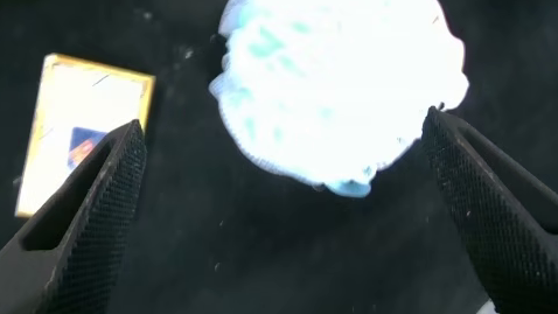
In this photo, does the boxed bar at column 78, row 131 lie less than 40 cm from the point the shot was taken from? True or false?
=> True.
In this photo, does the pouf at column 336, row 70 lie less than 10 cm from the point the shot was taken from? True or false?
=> False.
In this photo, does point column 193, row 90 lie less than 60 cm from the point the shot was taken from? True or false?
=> True.
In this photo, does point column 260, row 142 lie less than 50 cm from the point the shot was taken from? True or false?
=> True.
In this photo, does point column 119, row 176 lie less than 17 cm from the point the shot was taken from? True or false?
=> True.
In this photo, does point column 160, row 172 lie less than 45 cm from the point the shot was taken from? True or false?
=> True.
